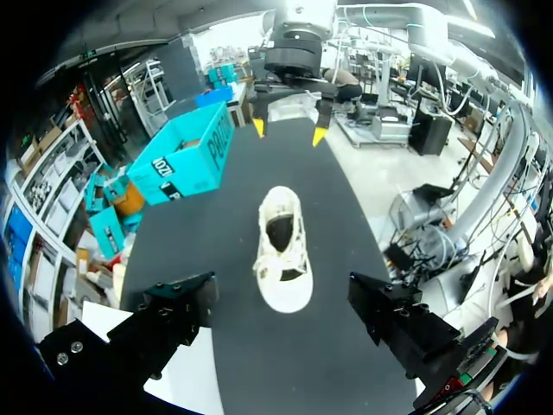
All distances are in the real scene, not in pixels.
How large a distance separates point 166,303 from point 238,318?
0.280 m

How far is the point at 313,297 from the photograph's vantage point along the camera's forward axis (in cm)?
30.8

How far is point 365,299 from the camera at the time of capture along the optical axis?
0.082 metres

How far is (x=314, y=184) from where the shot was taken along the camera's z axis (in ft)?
1.588

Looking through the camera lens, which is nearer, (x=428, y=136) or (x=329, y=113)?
(x=329, y=113)

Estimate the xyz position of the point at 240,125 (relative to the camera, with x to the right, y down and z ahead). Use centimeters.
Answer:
(-36.8, -74.3, 137.0)

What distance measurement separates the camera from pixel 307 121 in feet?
2.419

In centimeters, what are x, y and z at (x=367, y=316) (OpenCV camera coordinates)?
(4.4, 5.3, 7.8)

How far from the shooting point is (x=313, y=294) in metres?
0.312

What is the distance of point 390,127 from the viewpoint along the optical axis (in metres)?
1.611

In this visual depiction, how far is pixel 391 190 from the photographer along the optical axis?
1397mm

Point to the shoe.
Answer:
[281, 251]

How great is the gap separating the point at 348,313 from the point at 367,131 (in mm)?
2172

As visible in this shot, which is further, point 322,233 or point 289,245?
point 322,233

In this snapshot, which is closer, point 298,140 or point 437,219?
point 298,140

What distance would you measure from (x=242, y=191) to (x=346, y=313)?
39.9 centimetres

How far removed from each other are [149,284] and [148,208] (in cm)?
30.1

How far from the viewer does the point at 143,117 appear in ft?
8.741
